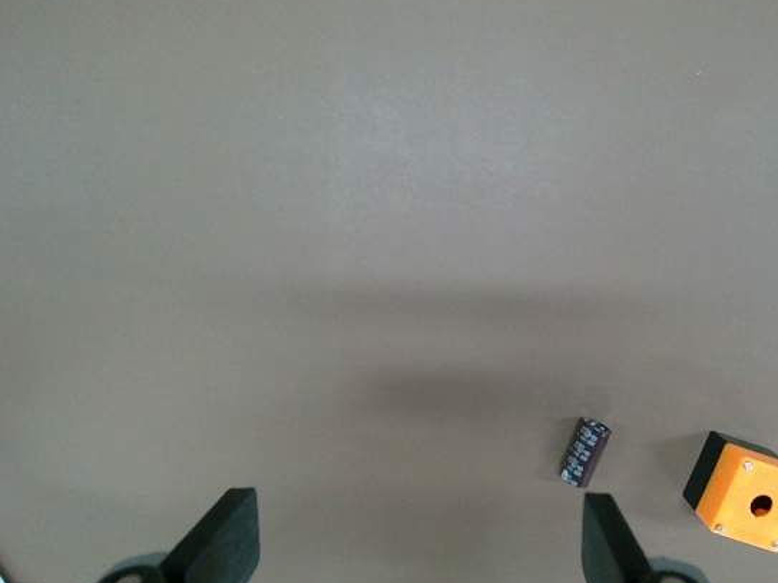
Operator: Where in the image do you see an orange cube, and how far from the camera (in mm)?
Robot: (748, 492), 495 millimeters
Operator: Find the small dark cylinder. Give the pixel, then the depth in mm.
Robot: (586, 451), 523 millimeters
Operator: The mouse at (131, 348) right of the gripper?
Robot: I don't see any mouse in this image.
